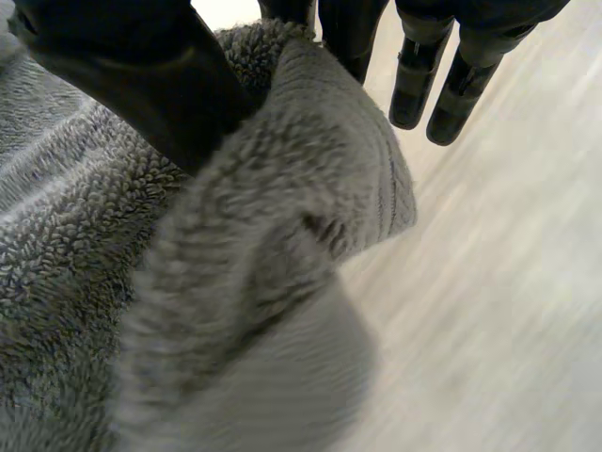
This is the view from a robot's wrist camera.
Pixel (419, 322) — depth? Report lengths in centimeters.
55.9 cm.
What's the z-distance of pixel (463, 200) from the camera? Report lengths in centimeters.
59.3 cm.
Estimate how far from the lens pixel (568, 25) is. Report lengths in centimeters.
59.8 cm.
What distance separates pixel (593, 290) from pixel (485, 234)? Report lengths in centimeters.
14.9 cm.
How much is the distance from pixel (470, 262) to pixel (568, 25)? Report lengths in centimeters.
42.1 cm.
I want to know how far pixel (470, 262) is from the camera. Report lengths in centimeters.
56.1 cm.
